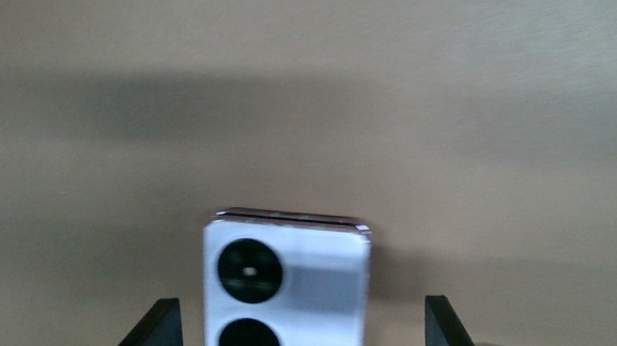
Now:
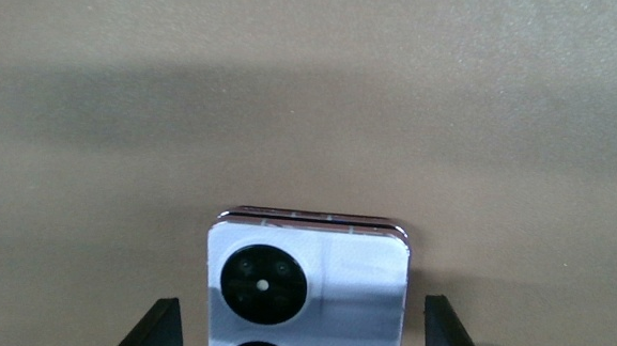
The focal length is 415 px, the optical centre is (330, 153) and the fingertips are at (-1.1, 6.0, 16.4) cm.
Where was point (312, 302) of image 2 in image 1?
[288, 285]
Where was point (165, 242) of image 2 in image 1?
[170, 237]
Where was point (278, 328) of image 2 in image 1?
[261, 306]
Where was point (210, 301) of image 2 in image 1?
[206, 285]
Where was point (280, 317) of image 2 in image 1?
[263, 298]
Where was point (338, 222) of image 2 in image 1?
[312, 221]
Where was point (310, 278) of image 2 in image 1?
[287, 265]
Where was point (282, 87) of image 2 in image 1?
[277, 93]
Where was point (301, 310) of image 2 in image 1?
[279, 291]
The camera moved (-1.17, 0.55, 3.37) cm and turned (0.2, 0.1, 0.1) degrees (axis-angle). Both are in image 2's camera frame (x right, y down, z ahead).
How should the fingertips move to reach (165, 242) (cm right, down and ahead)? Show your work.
Same point in image 1: (170, 237)
Lens distortion: small
Without the rotation = (170, 237) rotated by (-0.2, -0.1, -0.1) degrees = (169, 239)
Disparity in x = 169 − 165 = 4 px, too small to triangulate
Depth ≈ 16.6 cm
Right of the camera = (x − centre x) × depth / focal length = (165 − 330) × 16.6 / 415 = -6.6 cm
Down from the camera = (y − centre y) × depth / focal length = (242 − 153) × 16.6 / 415 = 3.6 cm
Offset = (right, down, depth) − fingertips = (-6.6, 3.6, 16.6) − (-1.1, 6.0, 16.4) = (-5.5, -2.4, 0.2) cm
Is that point where the fingertips would close? no
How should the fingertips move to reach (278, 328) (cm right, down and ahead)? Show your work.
Same point in image 1: (261, 306)
Lens distortion: small
Without the rotation = (261, 306) rotated by (-0.2, -0.1, -0.1) degrees = (260, 308)
Disparity in y = 308 − 328 = -20 px
Pixels from centre = 308 − 153 = 155 px
Depth = (focal length × move down − pixels from centre × move ahead) / disparity = (415 × 0.55 − 155 × 3.37) / (-20) = (228.25 − 522.35) / (-20) = -294.1 / (-20) = 14.7 cm
Right of the camera = (x − centre x) × depth / focal length = (278 − 330) × 14.7 / 415 = -1.8 cm
Down from the camera = (y − centre y) × depth / focal length = (328 − 153) × 14.7 / 415 = 6.2 cm
Offset = (right, down, depth) − fingertips = (-1.8, 6.2, 14.7) − (-1.1, 6.0, 16.4) = (-0.7, 0.2, -1.7) cm
Is that point where the fingertips would close? yes
